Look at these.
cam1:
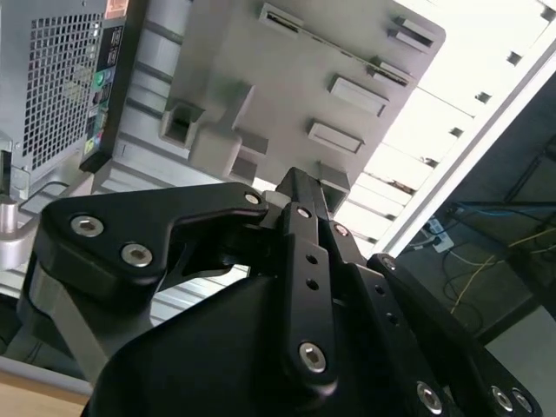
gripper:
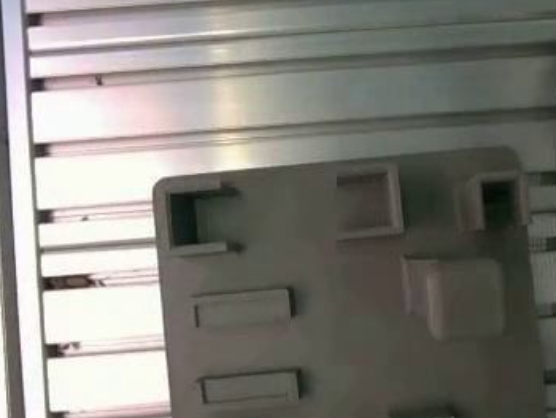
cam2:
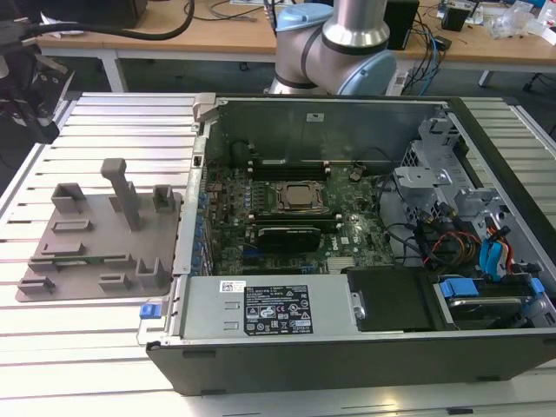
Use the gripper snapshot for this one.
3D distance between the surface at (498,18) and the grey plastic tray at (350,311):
20 cm
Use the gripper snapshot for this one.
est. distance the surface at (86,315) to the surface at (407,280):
19 cm
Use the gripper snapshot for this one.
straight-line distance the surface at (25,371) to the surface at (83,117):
15 cm
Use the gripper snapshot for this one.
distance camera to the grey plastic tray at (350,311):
36 cm
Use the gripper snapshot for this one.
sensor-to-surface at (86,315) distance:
38 cm
